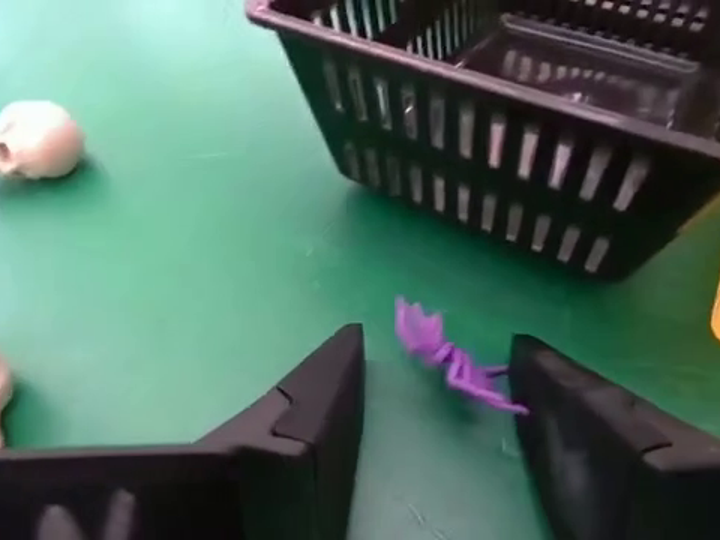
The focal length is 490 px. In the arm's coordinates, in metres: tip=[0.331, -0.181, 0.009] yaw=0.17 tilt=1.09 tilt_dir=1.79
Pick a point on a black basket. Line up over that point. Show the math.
Black basket: at (545, 104)
Where the gripper would land: (445, 357)
Offset right in the image: about 0.018 m
Offset up in the image: about 0.016 m
Image right, in the arm's axes = (cos(yaw), sin(yaw)) = (cos(0.17), sin(0.17)) = (0.986, 0.169)
Image up, in the arm's axes = (-sin(yaw), cos(yaw)) = (-0.169, 0.986)
Move = offset right * image right + offset up * image up = 0.018 * (0.986, 0.169) + 0.016 * (-0.169, 0.986) = (0.015, 0.019) m
Goal = tip + move = (0.331, -0.181) + (0.015, 0.019) = (0.346, -0.162) m
Distance to move = sqrt(0.015^2 + 0.019^2) = 0.024 m
Lined up before moving (within 0.02 m)? 0.024 >= 0.02, so no
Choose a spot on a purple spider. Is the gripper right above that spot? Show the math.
Purple spider: at (443, 360)
Where the gripper would land: (445, 357)
Offset right in the image: about -0.001 m
Offset up in the image: about -0.001 m
Image right, in the arm's axes = (cos(yaw), sin(yaw)) = (cos(0.17), sin(0.17)) = (0.986, 0.169)
Image up, in the arm's axes = (-sin(yaw), cos(yaw)) = (-0.169, 0.986)
Move = offset right * image right + offset up * image up = -0.001 * (0.986, 0.169) + (-0.001) * (-0.169, 0.986) = (-0.001, -0.001) m
Goal = tip + move = (0.331, -0.181) + (-0.001, -0.001) = (0.330, -0.182) m
Distance to move = sqrt((-0.001)^2 + (-0.001)^2) = 0.001 m
Lined up (within 0.02 m)? 0.001 < 0.02, so yes
